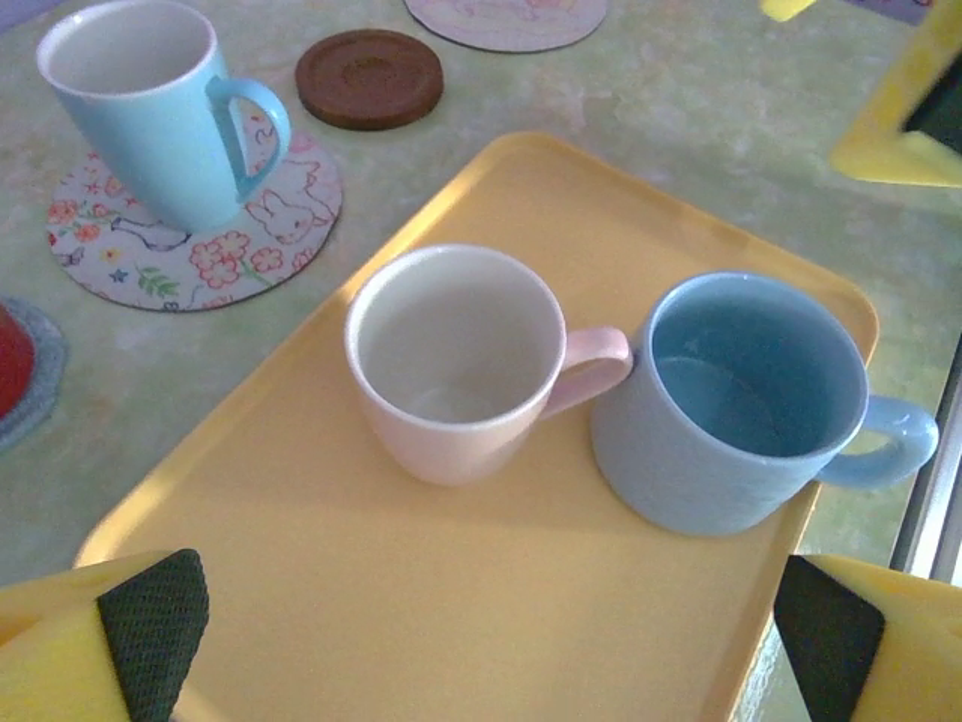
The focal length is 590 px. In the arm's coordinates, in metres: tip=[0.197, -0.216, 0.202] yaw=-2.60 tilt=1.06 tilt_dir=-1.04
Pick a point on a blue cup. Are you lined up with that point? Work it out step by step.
Blue cup: pixel (744, 397)
Spot straight below the gripper: (472, 653)
Offset right in the picture ≈ 0.143 m
Offset up in the picture ≈ 0.127 m
Picture right, in the arm's axes = (cos(yaw), sin(yaw)) = (cos(-2.60), sin(-2.60)) = (-0.857, -0.516)
Picture up, in the arm's axes = (-sin(yaw), cos(yaw)) = (0.516, -0.857)
Move = offset right · picture right + offset up · picture up = 0.143 · (-0.857, -0.516) + 0.127 · (0.516, -0.857) = (-0.057, -0.183) m
Target = tip + move = (0.197, -0.216) + (-0.057, -0.183) = (0.140, -0.399) m
Length of the move = √((-0.057)² + (-0.183)²) = 0.192 m
Lined up (within 0.02 m)? 0.192 ≥ 0.02, so no
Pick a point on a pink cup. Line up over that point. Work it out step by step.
Pink cup: pixel (459, 363)
Spot straight below the gripper: (472, 653)
Offset right in the picture ≈ -0.010 m
Offset up in the picture ≈ 0.129 m
Picture right, in the arm's axes = (cos(yaw), sin(yaw)) = (cos(-2.60), sin(-2.60)) = (-0.857, -0.516)
Picture up, in the arm's axes = (-sin(yaw), cos(yaw)) = (0.516, -0.857)
Move = offset right · picture right + offset up · picture up = -0.010 · (-0.857, -0.516) + 0.129 · (0.516, -0.857) = (0.075, -0.105) m
Target = tip + move = (0.197, -0.216) + (0.075, -0.105) = (0.272, -0.321) m
Length of the move = √(0.075² + (-0.105)²) = 0.129 m
Lined up before the move (within 0.02 m)? 0.129 ≥ 0.02, so no
